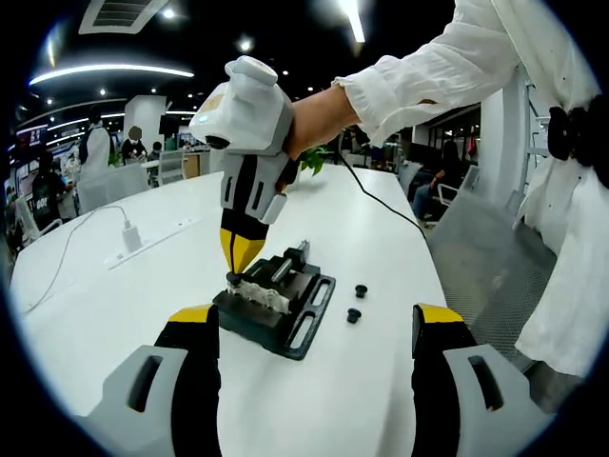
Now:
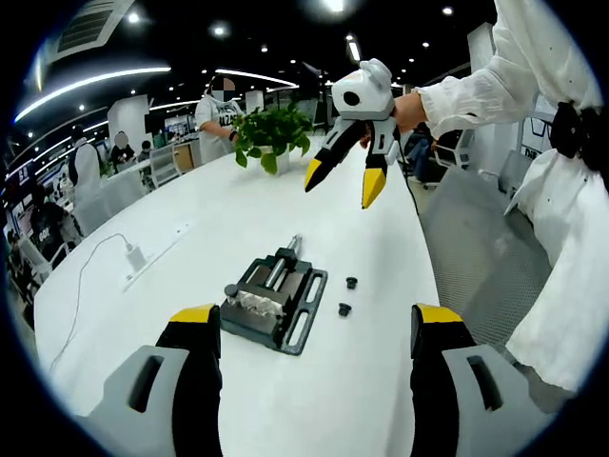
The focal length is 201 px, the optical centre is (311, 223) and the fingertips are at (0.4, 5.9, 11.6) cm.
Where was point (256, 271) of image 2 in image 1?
[260, 270]
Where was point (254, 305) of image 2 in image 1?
[257, 297]
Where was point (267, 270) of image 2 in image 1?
[273, 268]
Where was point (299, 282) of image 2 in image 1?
[307, 283]
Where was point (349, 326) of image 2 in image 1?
[356, 332]
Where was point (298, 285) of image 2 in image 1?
[306, 285]
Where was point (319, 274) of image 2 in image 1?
[327, 280]
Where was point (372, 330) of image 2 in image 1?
[379, 337]
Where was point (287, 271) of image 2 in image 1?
[295, 272]
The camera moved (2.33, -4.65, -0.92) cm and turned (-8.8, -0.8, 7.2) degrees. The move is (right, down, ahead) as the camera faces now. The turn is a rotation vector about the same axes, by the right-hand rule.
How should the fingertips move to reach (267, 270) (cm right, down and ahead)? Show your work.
Match in image 1: (273, 268)
Lens distortion: small
Corrected for the turn = (273, 268) rotated by (8.8, 0.8, -7.2) degrees = (281, 241)
Disparity in y = 241 - 270 = -29 px
Pixels from centre = 241 - 223 = 18 px
Depth = (focal length × move down - pixels from centre × move ahead) / disparity = (201 × (-4.65) - 18 × (-0.92)) / (-29) = (-934.65 - (-16.56)) / (-29) = -918.09 / (-29) = 31.7 cm
Right of the camera ≈ -7.1 cm
Down from the camera ≈ 7.8 cm
Offset = (right, down, depth) - fingertips = (-7.1, 7.8, 31.7) - (0.4, 5.9, 11.6) = (-7.5, 1.9, 20.1) cm
Between the fingers? no
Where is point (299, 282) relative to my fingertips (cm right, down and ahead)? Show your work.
Match in image 1: (307, 283)
Lens distortion: small
Corrected for the turn = (307, 283) rotated by (8.8, 0.8, -7.2) degrees = (315, 251)
Disparity in y = 251 - 282 = -31 px
Pixels from centre = 251 - 223 = 28 px
Depth = (focal length × move down - pixels from centre × move ahead) / disparity = (201 × (-4.65) - 28 × (-0.92)) / (-31) = (-934.65 - (-25.76)) / (-31) = -908.89 / (-31) = 29.3 cm
Right of the camera ≈ -1.8 cm
Down from the camera ≈ 8.9 cm
Offset = (right, down, depth) - fingertips = (-1.8, 8.9, 29.3) - (0.4, 5.9, 11.6) = (-2.2, 3.0, 17.7) cm
Between the fingers? no
